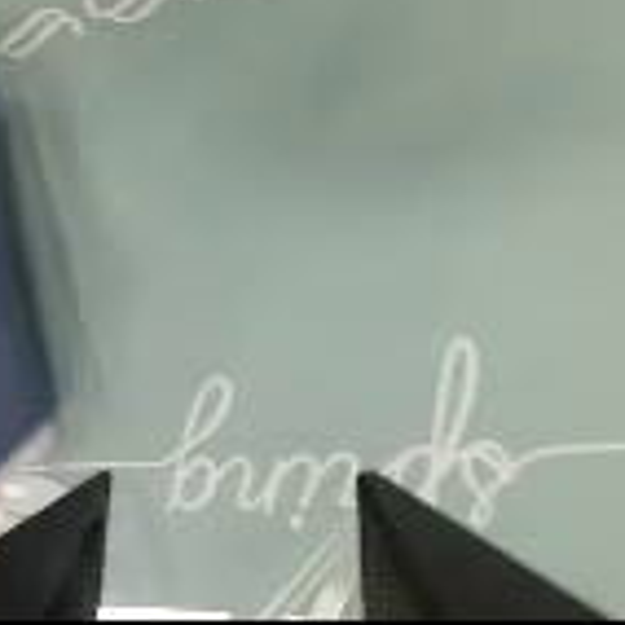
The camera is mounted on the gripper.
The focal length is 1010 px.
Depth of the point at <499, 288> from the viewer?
225mm
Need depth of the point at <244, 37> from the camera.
231mm
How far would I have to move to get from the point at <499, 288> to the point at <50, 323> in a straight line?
128mm
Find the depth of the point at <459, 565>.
151mm
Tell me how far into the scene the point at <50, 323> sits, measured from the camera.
282mm
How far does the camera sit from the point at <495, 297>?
226mm
